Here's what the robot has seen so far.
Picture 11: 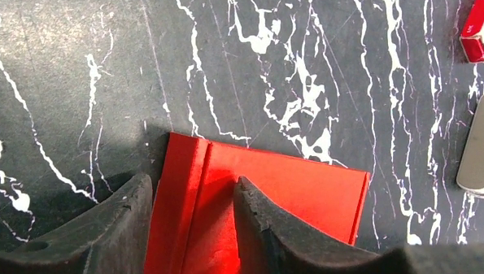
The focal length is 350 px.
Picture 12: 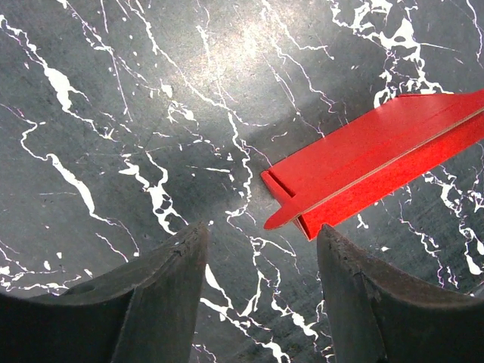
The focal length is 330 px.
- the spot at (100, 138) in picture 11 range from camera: 0.135 m.
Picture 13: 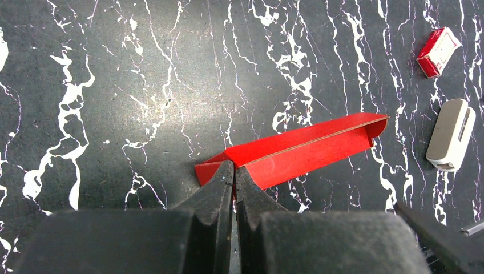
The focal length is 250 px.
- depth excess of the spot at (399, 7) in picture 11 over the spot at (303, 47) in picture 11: 0.064 m.
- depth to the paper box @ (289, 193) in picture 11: 0.178 m.
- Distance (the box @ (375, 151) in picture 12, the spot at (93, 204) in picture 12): 0.194 m.
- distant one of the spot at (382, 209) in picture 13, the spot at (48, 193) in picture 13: The spot at (382, 209) in picture 13.
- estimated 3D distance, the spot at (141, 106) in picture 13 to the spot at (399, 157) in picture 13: 0.331 m.
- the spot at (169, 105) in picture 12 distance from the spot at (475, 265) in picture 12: 0.307 m.
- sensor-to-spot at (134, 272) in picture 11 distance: 0.102 m.
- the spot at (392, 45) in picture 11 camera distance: 0.272 m.
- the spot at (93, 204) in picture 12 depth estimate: 0.241 m.
